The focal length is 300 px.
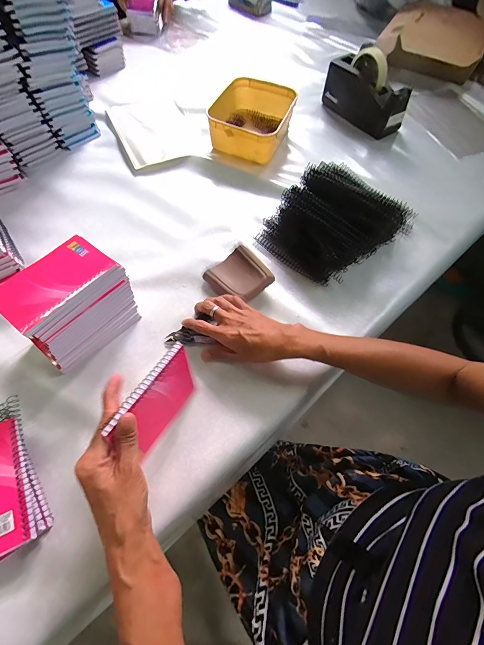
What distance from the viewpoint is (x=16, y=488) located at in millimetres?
325

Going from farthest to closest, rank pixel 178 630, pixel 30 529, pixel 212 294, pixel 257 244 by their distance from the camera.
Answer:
1. pixel 257 244
2. pixel 212 294
3. pixel 30 529
4. pixel 178 630

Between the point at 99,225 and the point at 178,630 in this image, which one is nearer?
the point at 178,630

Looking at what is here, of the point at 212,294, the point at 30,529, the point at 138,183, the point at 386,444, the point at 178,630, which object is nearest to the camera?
the point at 178,630

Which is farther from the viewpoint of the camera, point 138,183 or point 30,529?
point 138,183

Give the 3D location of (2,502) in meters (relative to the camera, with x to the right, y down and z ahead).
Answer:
(-0.250, 0.189, 0.317)

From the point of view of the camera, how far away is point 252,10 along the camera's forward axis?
1.095 meters

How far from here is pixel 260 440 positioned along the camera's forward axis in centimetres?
38.8

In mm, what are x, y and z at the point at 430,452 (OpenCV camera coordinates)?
(693, 477, 1113)

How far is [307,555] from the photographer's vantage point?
37.4 centimetres

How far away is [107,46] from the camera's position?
825 millimetres

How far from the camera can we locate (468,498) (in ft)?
0.786

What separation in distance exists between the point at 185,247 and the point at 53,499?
0.406m

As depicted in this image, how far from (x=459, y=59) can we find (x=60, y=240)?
1.052 m

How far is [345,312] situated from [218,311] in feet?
0.662

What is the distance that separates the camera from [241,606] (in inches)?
15.72

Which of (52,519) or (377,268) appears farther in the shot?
(377,268)

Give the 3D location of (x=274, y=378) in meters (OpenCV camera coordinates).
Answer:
(0.046, 0.079, 0.428)

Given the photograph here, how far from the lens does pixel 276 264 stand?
20.73 inches

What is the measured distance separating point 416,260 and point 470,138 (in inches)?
17.74

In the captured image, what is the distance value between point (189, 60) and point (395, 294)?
1016 millimetres

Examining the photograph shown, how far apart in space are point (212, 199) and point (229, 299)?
275 mm

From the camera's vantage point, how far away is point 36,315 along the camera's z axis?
342 mm
